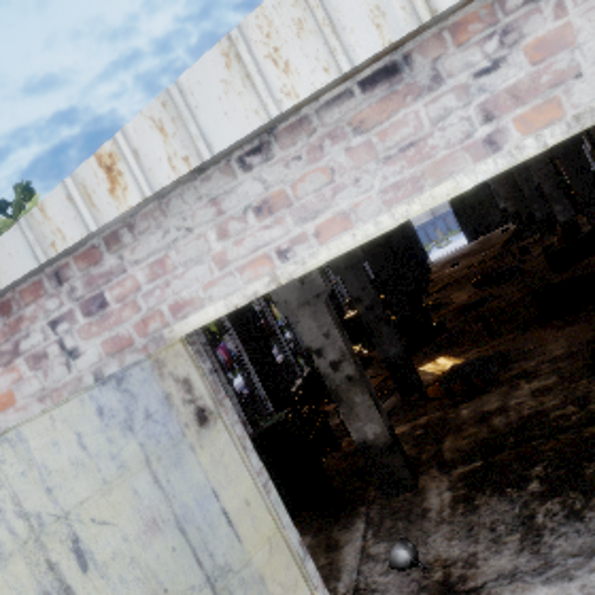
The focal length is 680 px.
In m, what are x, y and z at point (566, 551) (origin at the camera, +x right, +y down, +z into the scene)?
(2.76, 2.71, 7.46)

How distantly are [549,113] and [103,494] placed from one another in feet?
12.2

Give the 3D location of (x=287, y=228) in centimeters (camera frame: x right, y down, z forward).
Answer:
(-11, -48, 512)

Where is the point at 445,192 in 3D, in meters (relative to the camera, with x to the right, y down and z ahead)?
(0.94, -0.68, 4.90)

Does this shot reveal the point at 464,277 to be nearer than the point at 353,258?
No

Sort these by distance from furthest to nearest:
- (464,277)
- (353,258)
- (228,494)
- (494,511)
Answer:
(464,277)
(353,258)
(494,511)
(228,494)

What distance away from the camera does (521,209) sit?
38.9 m

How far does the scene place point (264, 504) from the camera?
5323 millimetres

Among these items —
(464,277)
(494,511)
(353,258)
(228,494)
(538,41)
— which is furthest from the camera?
(464,277)

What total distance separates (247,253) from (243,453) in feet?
5.19

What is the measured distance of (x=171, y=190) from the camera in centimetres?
523

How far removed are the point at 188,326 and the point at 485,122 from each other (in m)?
2.51

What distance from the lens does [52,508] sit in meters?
3.85

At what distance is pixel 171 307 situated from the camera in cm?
536

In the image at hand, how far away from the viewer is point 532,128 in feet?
15.7

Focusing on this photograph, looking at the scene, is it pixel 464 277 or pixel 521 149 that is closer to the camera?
pixel 521 149

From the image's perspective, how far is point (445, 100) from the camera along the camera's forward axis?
15.9ft

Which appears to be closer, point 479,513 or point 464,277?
point 479,513

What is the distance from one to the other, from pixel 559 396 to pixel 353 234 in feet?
27.8

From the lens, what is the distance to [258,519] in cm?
520

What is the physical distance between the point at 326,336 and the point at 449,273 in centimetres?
2916

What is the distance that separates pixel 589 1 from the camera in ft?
15.2

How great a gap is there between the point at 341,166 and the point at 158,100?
1377mm
